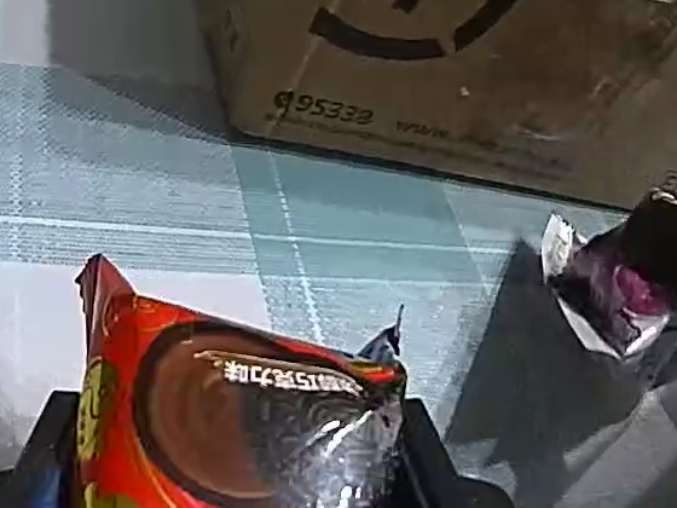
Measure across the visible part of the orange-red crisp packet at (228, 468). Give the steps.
True size ≈ 4.4 cm
Edge pixels: (76, 456), (389, 482)
Size in the image = √((389 - 76)² + (482 - 456)²) = 314 px
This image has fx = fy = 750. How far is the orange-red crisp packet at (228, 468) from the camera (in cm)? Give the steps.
Depth = focal length · true size / size in the image = 750 · 4.4 / 314 = 10.5 cm
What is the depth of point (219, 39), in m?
0.276
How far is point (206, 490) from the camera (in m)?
0.094
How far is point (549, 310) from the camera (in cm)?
25.5
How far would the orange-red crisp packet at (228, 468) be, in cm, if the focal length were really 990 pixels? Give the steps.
Depth = focal length · true size / size in the image = 990 · 4.4 / 314 = 13.9 cm
